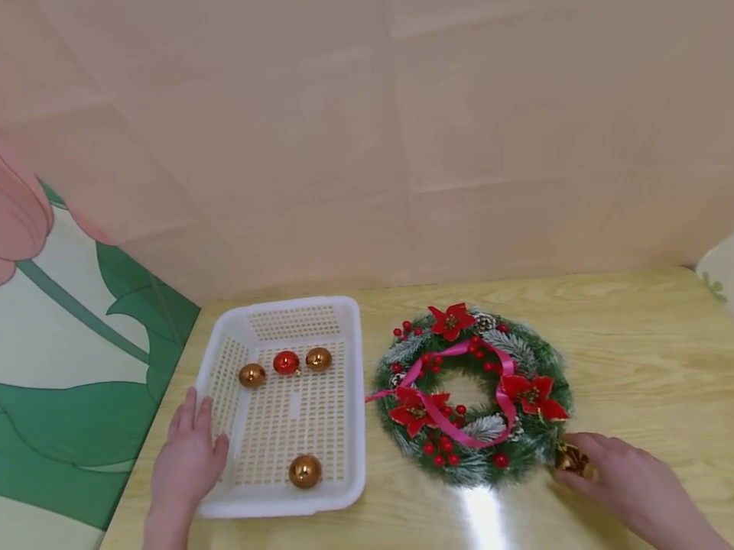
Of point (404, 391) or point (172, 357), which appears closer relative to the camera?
point (404, 391)

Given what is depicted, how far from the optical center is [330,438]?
570 millimetres

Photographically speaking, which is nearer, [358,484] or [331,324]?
[358,484]

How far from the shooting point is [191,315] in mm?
781

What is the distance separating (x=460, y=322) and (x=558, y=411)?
7.55 inches

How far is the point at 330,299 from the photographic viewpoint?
2.118ft

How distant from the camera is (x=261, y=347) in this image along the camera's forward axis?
710 mm

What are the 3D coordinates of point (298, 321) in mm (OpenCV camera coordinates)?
(-130, 99, 680)

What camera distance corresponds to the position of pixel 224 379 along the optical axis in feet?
2.01

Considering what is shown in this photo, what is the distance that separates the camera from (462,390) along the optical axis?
596 mm

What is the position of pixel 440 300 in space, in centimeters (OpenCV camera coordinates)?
(14.8, 5.7, 74.6)

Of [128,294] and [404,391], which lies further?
[128,294]

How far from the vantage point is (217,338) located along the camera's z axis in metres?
0.63

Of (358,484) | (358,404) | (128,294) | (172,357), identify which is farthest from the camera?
(172,357)

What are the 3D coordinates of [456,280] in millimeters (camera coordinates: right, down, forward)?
(185, 13, 762)

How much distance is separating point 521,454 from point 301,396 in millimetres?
347

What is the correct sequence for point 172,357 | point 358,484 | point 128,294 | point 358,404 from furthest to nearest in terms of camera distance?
point 172,357 → point 128,294 → point 358,404 → point 358,484

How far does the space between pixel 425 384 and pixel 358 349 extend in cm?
14.7

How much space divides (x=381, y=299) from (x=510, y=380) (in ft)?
1.04

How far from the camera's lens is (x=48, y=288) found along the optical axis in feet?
1.62

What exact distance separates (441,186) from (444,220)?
8.5cm

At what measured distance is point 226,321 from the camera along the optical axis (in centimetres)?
64.7

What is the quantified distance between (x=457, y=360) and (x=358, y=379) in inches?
7.51
